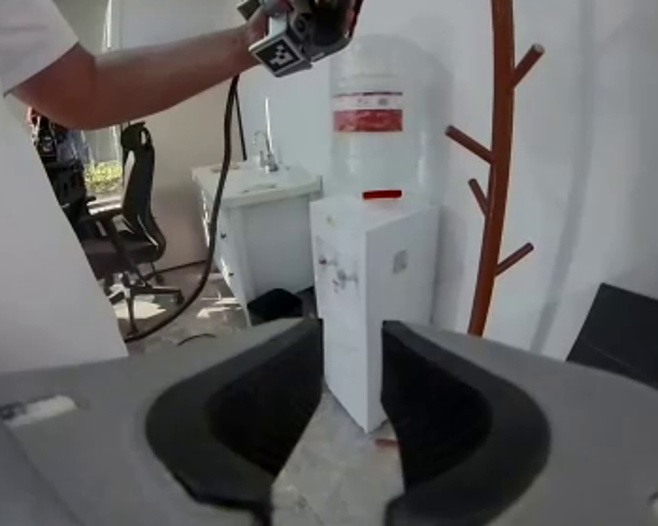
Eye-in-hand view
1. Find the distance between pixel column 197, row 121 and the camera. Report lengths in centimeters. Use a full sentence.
The distance from the camera to pixel column 197, row 121 is 202.5 cm.
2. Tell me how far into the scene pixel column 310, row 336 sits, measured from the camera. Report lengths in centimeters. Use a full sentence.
Pixel column 310, row 336 sits 10.9 cm from the camera.
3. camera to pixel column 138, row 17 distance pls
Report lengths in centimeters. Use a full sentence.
Along the camera's viewing axis, pixel column 138, row 17 is 168.2 cm out.
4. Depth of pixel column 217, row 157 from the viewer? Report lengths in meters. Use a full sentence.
From the viewpoint of this photo, pixel column 217, row 157 is 2.198 m away.
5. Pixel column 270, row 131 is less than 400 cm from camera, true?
yep
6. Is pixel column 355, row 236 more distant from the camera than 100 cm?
nope
